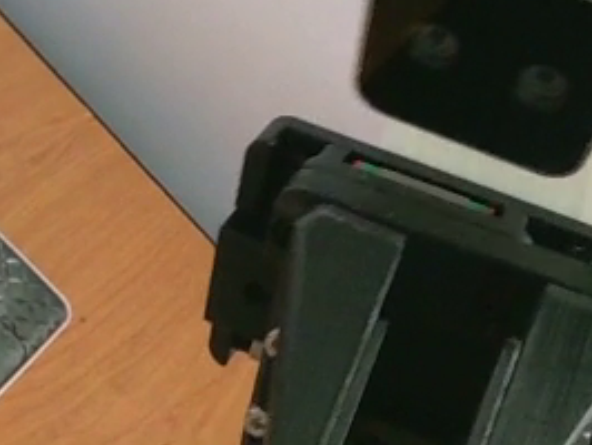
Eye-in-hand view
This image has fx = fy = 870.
I'm trying to figure out if the spot at (x=426, y=350) or the spot at (x=230, y=301) is closer to the camera. Which?
the spot at (x=426, y=350)
I'm trying to figure out if the spot at (x=559, y=78) or the spot at (x=459, y=274) is closer to the camera. Which?
the spot at (x=559, y=78)
Tell me how far into the scene the spot at (x=383, y=223) sits, measured from the camera. Write numbers in words.
sixteen centimetres
At what distance from the camera does the spot at (x=439, y=54) appear? Write numbers in words.
fourteen centimetres
What's the camera's distance to the spot at (x=573, y=421)? Write numbers in words.
fourteen centimetres
